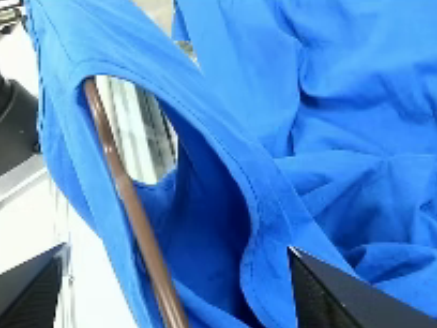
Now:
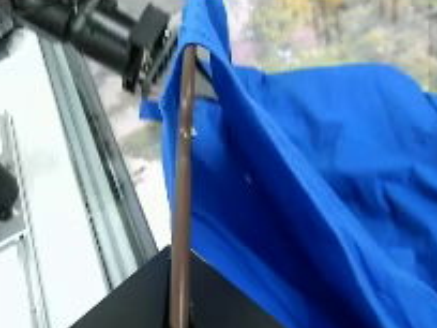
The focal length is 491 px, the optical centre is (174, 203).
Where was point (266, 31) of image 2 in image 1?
out of view
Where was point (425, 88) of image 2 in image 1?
out of view
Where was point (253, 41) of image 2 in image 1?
out of view
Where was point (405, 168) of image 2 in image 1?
out of view
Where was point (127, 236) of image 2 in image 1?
[147, 162]
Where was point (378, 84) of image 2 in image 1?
out of view
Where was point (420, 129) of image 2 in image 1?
out of view
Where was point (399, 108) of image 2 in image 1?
out of view
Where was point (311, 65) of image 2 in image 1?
out of view
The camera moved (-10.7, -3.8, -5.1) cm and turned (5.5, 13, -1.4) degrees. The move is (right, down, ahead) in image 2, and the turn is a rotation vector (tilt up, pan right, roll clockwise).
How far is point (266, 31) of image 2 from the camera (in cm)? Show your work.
Match in image 1: out of view, so can't triangulate
Depth by eye ~ 75.5 cm
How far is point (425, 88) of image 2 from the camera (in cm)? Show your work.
Match in image 1: out of view, so can't triangulate
Depth by eye ~ 58.4 cm
